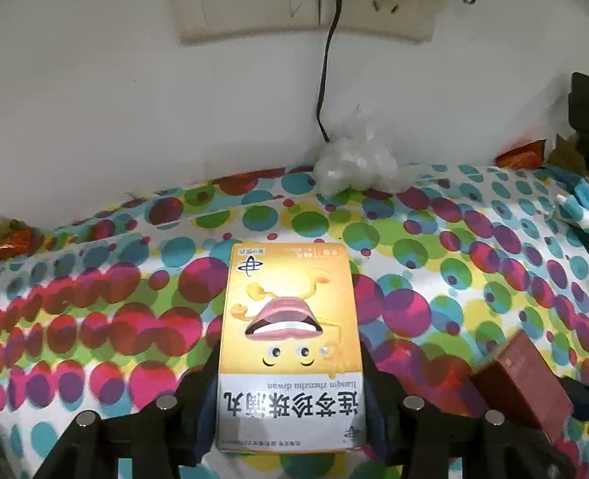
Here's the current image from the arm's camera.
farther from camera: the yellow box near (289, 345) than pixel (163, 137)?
no

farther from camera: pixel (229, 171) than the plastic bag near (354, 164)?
yes

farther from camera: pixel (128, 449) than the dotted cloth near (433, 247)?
no

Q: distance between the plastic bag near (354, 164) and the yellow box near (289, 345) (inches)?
The real-world distance between the plastic bag near (354, 164) and the yellow box near (289, 345) is approximately 5.3 in.

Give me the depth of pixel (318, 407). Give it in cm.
From the viewpoint of this photo, pixel (318, 407) is 8.2 cm away.

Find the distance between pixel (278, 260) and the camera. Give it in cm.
From the viewpoint of this photo, pixel (278, 260) is 11.8 cm away.

